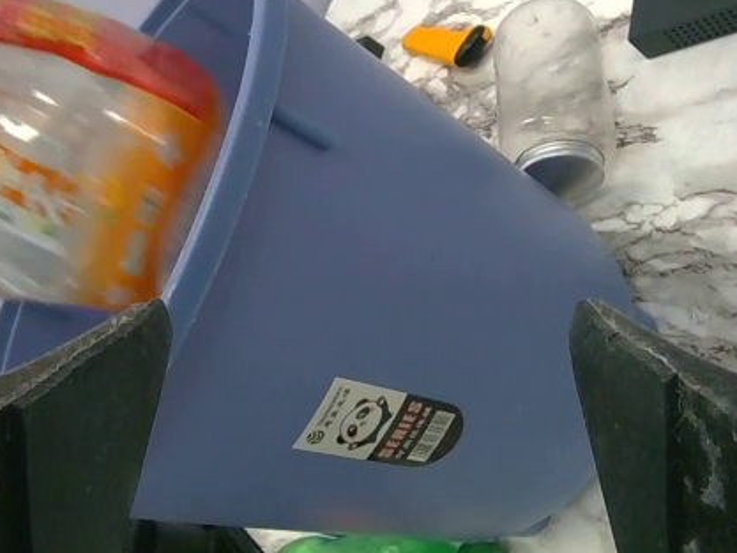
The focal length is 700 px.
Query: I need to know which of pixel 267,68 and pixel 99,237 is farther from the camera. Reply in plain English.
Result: It would be pixel 99,237.
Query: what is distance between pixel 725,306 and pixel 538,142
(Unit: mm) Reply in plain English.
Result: Approximately 134 millimetres.
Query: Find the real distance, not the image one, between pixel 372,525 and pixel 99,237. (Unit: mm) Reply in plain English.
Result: Around 161 millimetres.
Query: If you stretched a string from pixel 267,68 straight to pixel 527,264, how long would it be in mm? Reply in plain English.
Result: Around 136 millimetres.
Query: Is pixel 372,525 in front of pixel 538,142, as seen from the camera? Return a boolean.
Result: True
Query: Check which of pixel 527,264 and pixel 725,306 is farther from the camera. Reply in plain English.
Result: Probably pixel 725,306.
